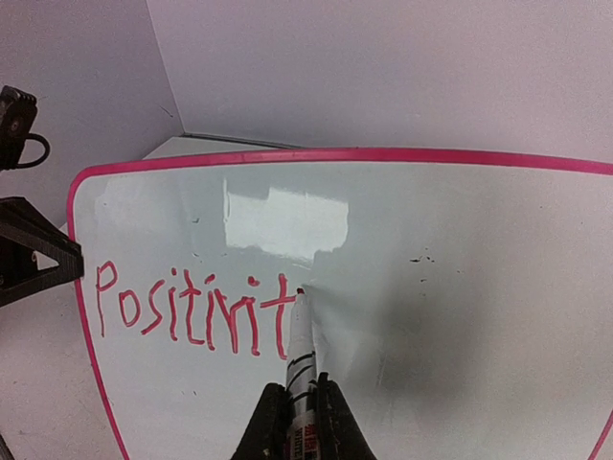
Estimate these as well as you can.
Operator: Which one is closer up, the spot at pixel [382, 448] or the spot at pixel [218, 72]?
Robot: Going with the spot at pixel [382, 448].
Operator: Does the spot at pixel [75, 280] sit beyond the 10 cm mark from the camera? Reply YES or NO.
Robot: YES
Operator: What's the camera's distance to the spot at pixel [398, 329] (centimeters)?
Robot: 14.2 cm, roughly.
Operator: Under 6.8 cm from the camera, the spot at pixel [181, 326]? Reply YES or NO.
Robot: NO
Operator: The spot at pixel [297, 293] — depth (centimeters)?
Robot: 14.6 cm, roughly.
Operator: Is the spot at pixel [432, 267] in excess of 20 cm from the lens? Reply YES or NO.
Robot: NO
